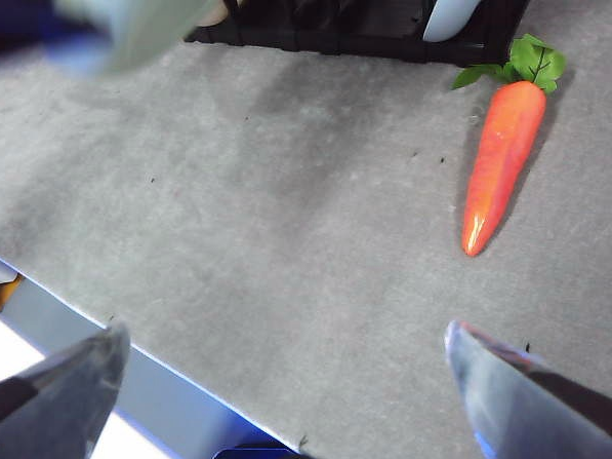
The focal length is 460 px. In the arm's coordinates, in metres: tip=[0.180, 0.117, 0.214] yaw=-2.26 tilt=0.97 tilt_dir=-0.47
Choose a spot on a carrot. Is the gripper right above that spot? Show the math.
Carrot: at (517, 107)
Where the gripper would land: (387, 449)
Gap right in the picture ≈ 0.125 m
Gap up in the picture ≈ 0.221 m
Picture right, in the arm's axes = (cos(yaw), sin(yaw)) = (cos(-2.26), sin(-2.26)) = (-0.636, -0.772)
Picture up, in the arm's axes = (-sin(yaw), cos(yaw)) = (0.772, -0.636)
Move = gap right × picture right + gap up × picture up = 0.125 × (-0.636, -0.772) + 0.221 × (0.772, -0.636) = (0.091, -0.237) m
Goal = tip + move = (0.180, 0.117) + (0.091, -0.237) = (0.271, -0.120) m
Length of the move = √(0.091² + (-0.237)²) = 0.254 m
Lined up (within 0.02 m)? 0.254 ≥ 0.02, so no
